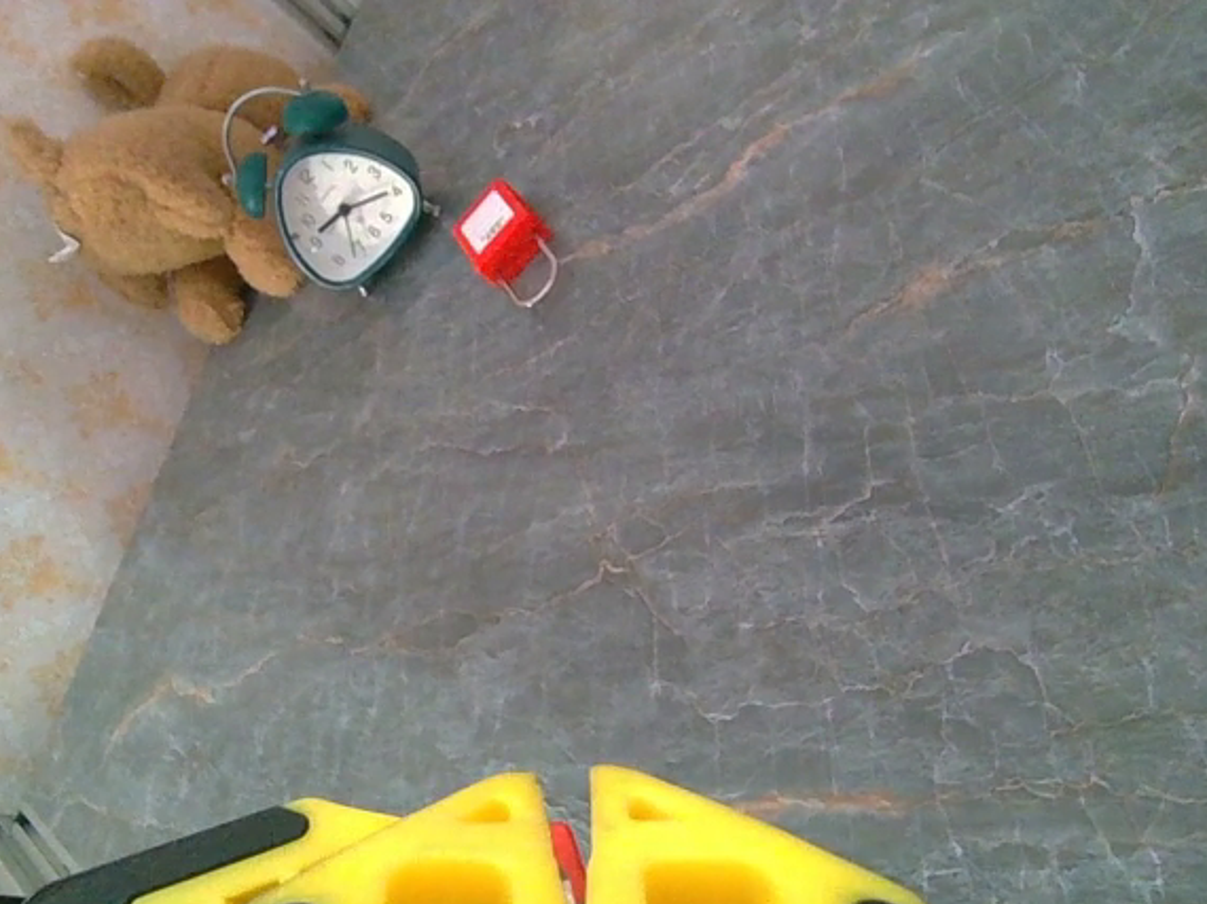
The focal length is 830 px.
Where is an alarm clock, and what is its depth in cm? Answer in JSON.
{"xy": [348, 200], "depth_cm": 46.8}
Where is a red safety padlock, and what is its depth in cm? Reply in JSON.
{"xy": [502, 233], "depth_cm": 40.8}
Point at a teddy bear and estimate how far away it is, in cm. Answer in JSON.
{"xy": [136, 189], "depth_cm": 51.1}
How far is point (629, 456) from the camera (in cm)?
33.3
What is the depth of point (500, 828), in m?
0.08
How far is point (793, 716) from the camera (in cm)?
25.5
